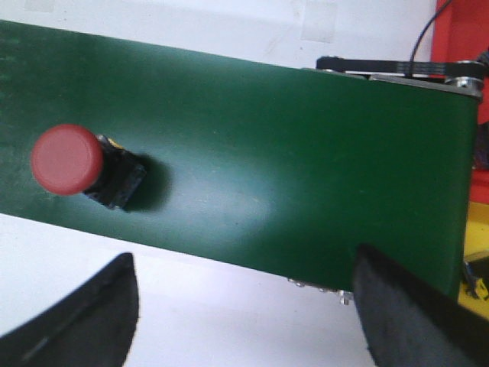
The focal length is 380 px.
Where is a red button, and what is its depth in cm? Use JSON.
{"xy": [66, 157], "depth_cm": 19.9}
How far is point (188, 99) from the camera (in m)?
0.277
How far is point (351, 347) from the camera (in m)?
0.312
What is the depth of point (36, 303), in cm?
33.5
